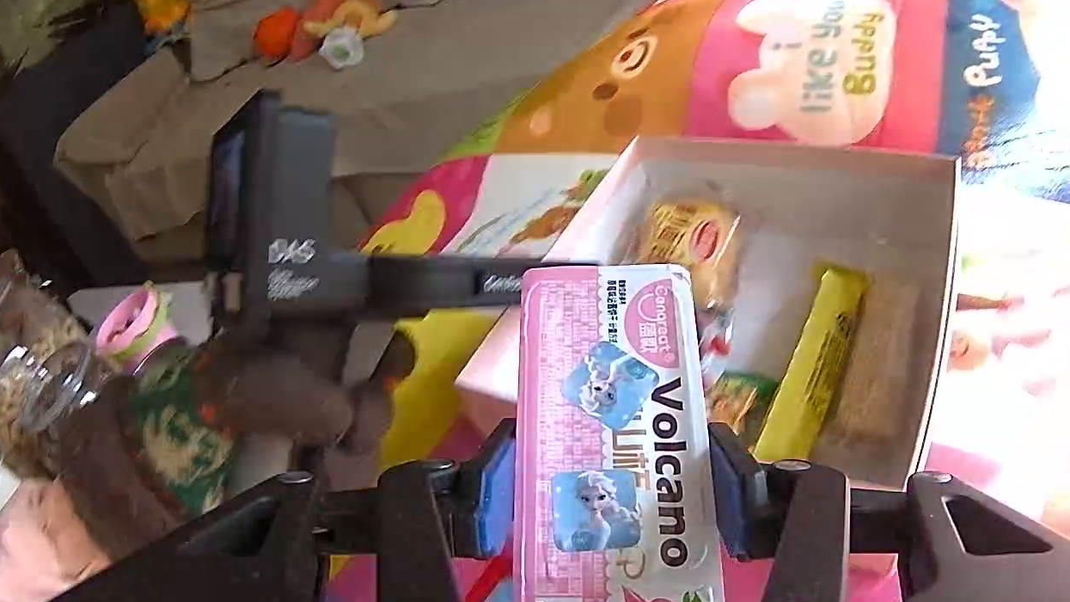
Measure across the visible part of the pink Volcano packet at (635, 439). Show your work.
Physical size ≈ 3.8 cm
Opposite edges: (518, 439), (707, 439)
Size in the image = 707 - 518 = 189 px
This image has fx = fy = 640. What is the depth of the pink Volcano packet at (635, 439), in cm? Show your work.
Depth = focal length × physical size / size in the image = 640 × 3.8 / 189 = 12.9 cm
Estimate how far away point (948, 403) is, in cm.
27.6
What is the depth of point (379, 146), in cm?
114.7
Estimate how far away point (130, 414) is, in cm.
19.6
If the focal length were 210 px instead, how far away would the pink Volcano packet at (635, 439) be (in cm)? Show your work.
Depth = focal length × physical size / size in the image = 210 × 3.8 / 189 = 4.2 cm
